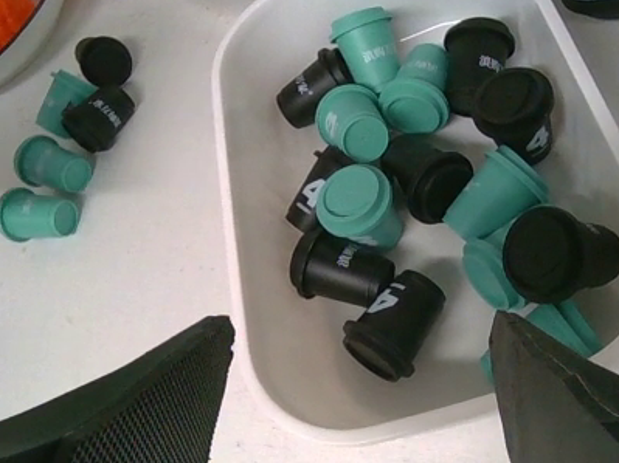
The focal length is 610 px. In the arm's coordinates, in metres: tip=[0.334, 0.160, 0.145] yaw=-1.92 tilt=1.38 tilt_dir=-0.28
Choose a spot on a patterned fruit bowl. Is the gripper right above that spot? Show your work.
Patterned fruit bowl: at (44, 0)
Spot straight below the gripper: (467, 438)
Offset right in the image: about -0.283 m
Offset up in the image: about 0.338 m
Image right, in the arm's axes = (cos(yaw), sin(yaw)) = (cos(-1.92), sin(-1.92)) = (-0.342, -0.940)
Image up, in the arm's axes = (-sin(yaw), cos(yaw)) = (0.940, -0.342)
Move = offset right * image right + offset up * image up = -0.283 * (-0.342, -0.940) + 0.338 * (0.940, -0.342) = (0.415, 0.150) m
Goal = tip + move = (0.334, 0.160) + (0.415, 0.150) = (0.749, 0.310) m
Distance to move = sqrt(0.415^2 + 0.150^2) = 0.441 m
Lined up (within 0.02 m)? 0.441 >= 0.02, so no
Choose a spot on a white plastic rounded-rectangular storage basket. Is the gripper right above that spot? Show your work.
White plastic rounded-rectangular storage basket: at (590, 133)
Spot straight below the gripper: (467, 438)
Offset right in the image: about 0.071 m
Offset up in the image: about 0.099 m
Image right, in the arm's axes = (cos(yaw), sin(yaw)) = (cos(-1.92), sin(-1.92)) = (-0.342, -0.940)
Image up, in the arm's axes = (-sin(yaw), cos(yaw)) = (0.940, -0.342)
Move = offset right * image right + offset up * image up = 0.071 * (-0.342, -0.940) + 0.099 * (0.940, -0.342) = (0.069, -0.101) m
Goal = tip + move = (0.334, 0.160) + (0.069, -0.101) = (0.403, 0.059) m
Distance to move = sqrt(0.069^2 + (-0.101)^2) = 0.122 m
Lined up (within 0.02 m)? 0.122 >= 0.02, so no
